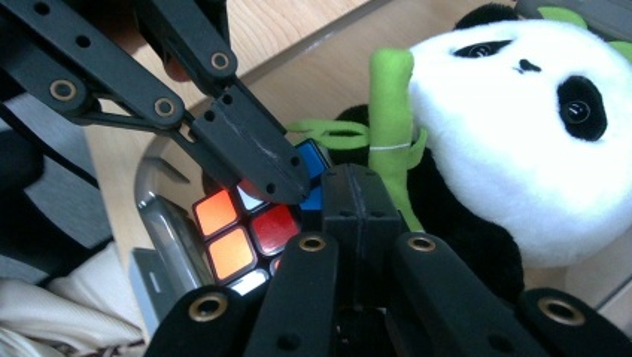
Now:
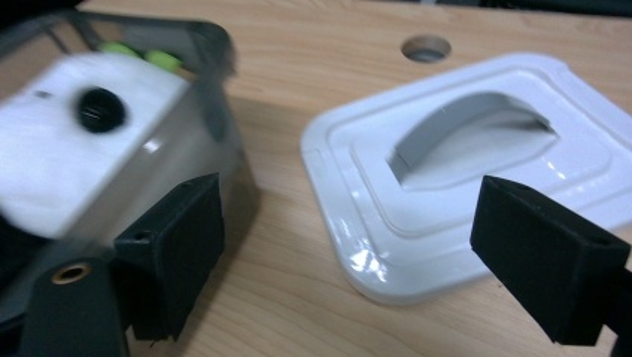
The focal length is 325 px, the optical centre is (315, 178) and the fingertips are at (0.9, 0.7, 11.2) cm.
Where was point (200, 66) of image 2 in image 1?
out of view
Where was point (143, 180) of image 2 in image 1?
out of view
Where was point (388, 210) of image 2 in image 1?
out of view
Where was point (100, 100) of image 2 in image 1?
[584, 93]
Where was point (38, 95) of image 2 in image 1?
[520, 65]
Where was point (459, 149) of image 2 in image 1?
out of view
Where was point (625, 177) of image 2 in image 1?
out of view
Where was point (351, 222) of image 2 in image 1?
out of view
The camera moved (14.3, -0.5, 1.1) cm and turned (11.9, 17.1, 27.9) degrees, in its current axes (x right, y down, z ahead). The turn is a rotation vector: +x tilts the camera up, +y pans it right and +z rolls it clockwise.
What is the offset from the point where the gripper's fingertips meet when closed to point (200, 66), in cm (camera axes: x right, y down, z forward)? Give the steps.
Match in image 1: out of view, so can't triangulate
Depth ≈ 17.8 cm
Right of the camera = (x − centre x) × depth ÷ focal length = (200 − 315) × 17.8 ÷ 325 = -6.3 cm
Down from the camera = (y − centre y) × depth ÷ focal length = (66 − 178) × 17.8 ÷ 325 = -6.1 cm
From the fingertips = (right, down, depth) − fingertips = (-6.3, -6.1, 17.8) − (0.9, 0.7, 11.2) = (-7.2, -6.8, 6.6) cm
Between the fingers? no
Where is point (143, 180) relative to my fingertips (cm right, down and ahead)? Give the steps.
Match in image 1: out of view, so can't triangulate
Depth ≈ 12.0 cm
Right of the camera = (x − centre x) × depth ÷ focal length = (143 − 315) × 12.0 ÷ 325 = -6.4 cm
Down from the camera = (y − centre y) × depth ÷ focal length = (180 − 178) × 12.0 ÷ 325 = 0.1 cm
From the fingertips = (right, down, depth) − fingertips = (-6.4, 0.1, 12.0) − (0.9, 0.7, 11.2) = (-7.3, -0.6, 0.8) cm
Between the fingers? no
